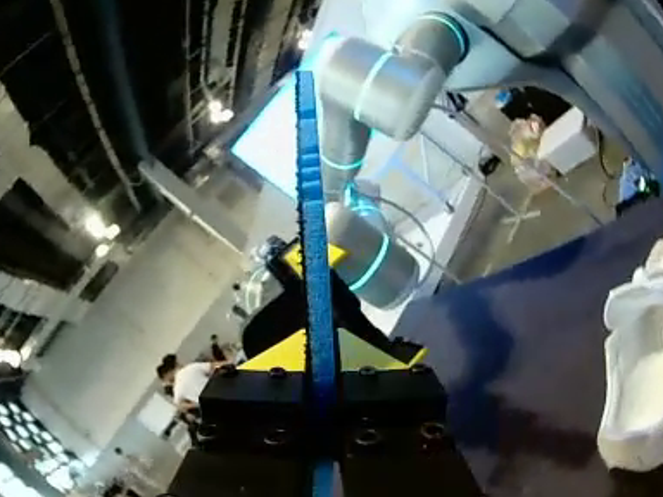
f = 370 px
(1) Okay, the spot at pixel (82, 76) versus the spot at pixel (411, 442): which one's closer to the camera?
Solution: the spot at pixel (411, 442)
(2) Say which is more distant from the camera: the spot at pixel (128, 69) or the spot at pixel (285, 25).
Solution: the spot at pixel (285, 25)
(3) How far is it from the spot at pixel (285, 25) over to the spot at pixel (411, 442)?
Solution: 7.16 m
